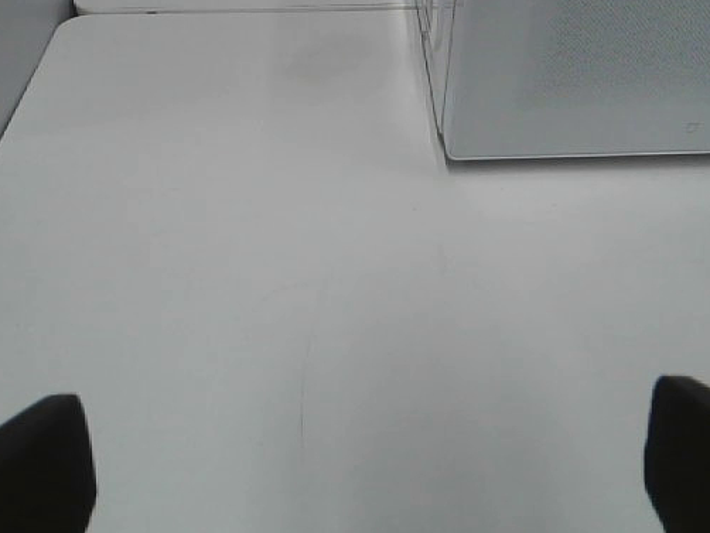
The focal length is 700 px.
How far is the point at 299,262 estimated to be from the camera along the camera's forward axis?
1.571ft

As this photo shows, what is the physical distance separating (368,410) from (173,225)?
0.205 metres

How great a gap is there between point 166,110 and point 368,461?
35.8 cm

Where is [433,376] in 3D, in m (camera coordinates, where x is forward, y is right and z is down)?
(0.417, 0.047, 0.066)

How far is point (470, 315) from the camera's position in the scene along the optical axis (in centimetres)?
44.5

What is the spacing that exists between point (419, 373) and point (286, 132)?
0.251 metres

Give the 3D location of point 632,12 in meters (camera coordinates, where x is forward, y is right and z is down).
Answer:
(0.433, 0.173, -0.159)

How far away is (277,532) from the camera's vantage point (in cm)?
35.9

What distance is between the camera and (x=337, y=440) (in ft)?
1.285

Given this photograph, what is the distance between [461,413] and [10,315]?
291mm

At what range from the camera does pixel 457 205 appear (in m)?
0.511

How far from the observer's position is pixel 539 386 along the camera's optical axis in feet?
1.348

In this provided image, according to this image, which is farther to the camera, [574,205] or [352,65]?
[352,65]

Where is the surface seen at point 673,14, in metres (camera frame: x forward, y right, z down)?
(0.436, 0.200, -0.158)

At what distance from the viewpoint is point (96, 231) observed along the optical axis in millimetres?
502

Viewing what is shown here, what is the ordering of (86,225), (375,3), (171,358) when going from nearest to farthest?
(171,358)
(86,225)
(375,3)

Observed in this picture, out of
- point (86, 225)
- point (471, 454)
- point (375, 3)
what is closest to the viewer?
point (471, 454)

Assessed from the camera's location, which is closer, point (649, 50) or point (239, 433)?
point (239, 433)

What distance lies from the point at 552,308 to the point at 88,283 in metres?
0.305

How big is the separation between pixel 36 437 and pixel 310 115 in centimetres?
50.5

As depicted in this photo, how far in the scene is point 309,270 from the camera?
47.3cm

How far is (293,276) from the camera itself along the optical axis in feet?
1.544

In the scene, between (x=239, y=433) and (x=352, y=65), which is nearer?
(x=239, y=433)
